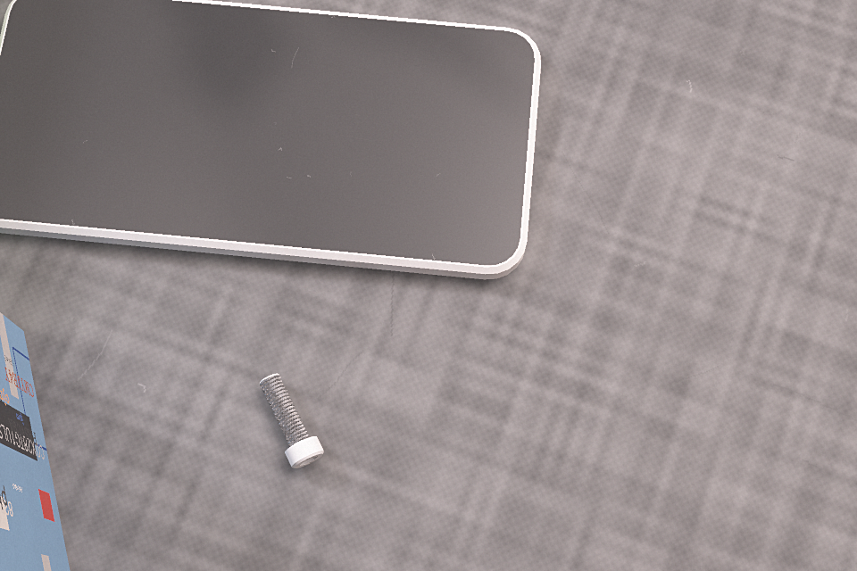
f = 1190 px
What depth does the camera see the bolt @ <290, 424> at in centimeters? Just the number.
31.2
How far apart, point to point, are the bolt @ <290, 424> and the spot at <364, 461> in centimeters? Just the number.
2.2
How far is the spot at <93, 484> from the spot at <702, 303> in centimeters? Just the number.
17.1
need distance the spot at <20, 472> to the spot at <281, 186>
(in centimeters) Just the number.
10.2
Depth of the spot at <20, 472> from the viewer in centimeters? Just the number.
28.7
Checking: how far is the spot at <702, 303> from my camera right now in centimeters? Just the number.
32.9
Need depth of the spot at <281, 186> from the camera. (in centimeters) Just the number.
33.0
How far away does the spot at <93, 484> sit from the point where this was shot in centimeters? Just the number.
31.4
